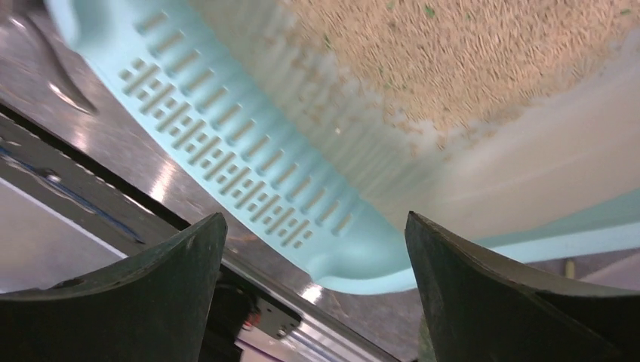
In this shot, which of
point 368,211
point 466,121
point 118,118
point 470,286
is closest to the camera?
point 470,286

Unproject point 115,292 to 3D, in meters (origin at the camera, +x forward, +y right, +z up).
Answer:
(0.068, -0.043, -0.024)

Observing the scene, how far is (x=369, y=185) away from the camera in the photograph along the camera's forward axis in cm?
32.2

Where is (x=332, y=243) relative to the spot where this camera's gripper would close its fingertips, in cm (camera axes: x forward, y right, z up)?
(13.0, 1.4, -3.6)

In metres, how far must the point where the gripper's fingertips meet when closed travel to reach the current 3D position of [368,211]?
0.168

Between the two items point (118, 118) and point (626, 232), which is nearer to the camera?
point (626, 232)

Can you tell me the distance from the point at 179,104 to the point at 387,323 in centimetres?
37.2

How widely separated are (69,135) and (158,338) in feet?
1.335

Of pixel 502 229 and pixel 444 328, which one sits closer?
pixel 444 328

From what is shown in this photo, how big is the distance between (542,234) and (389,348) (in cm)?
26.2

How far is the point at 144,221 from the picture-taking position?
43.4 cm

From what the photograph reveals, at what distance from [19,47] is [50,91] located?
4.8 cm

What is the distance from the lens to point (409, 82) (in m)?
0.258

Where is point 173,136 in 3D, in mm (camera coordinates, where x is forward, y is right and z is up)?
(217, -97, 30)

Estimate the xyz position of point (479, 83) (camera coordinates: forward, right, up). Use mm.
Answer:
(247, 123, 75)

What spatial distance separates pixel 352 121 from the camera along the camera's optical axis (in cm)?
29.2

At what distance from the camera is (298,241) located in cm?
27.1

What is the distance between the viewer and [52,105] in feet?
1.207

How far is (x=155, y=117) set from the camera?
209 mm

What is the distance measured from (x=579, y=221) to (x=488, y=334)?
0.953 ft

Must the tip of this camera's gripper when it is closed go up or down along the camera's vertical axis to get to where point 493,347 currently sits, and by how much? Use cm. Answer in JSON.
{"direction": "down", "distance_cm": 2.1}

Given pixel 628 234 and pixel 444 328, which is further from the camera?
pixel 628 234

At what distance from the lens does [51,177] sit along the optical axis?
1.414 ft

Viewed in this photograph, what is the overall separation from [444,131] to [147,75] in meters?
0.227

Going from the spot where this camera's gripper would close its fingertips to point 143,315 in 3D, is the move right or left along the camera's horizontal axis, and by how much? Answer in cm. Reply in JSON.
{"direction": "left", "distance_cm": 4.1}

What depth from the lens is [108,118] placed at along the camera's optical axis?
1.177 feet

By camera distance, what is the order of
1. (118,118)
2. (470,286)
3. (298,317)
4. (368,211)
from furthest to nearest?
(298,317) > (118,118) > (368,211) > (470,286)
